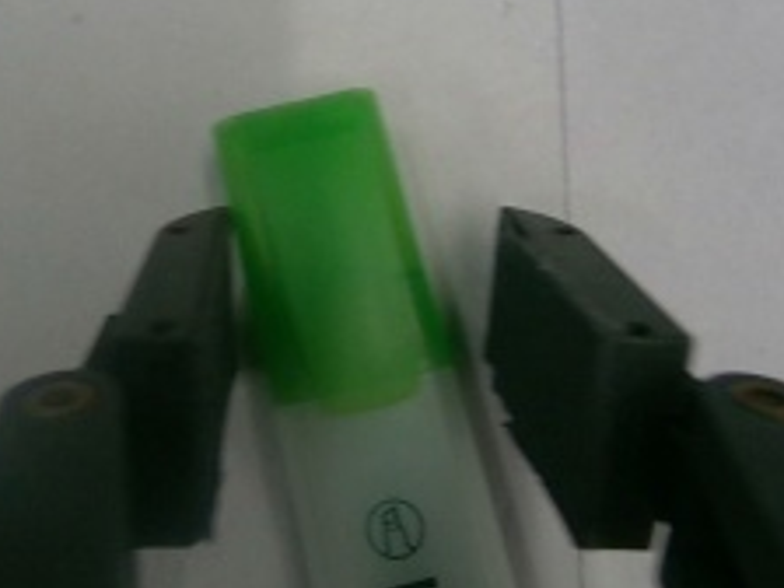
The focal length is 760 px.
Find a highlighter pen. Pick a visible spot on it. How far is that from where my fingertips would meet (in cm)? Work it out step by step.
Where the fingertips would meet: at (356, 274), depth ≈ 11.2 cm
Highlighter pen: at (386, 488), depth ≈ 9.0 cm
Ahead = object depth - fingertip depth = 9.0 - 11.2 = -2.2 cm
Right of the fingertips ≈ 0.2 cm
Down from the fingertips ≈ 2.4 cm
Distance = sqrt(ahead^2 + right^2 + down^2) = sqrt((-2.2)^2 + 0.2^2 + 2.4^2) = 3.3 cm
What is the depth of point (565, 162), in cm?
11.4
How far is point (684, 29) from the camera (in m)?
0.118
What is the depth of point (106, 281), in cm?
11.0
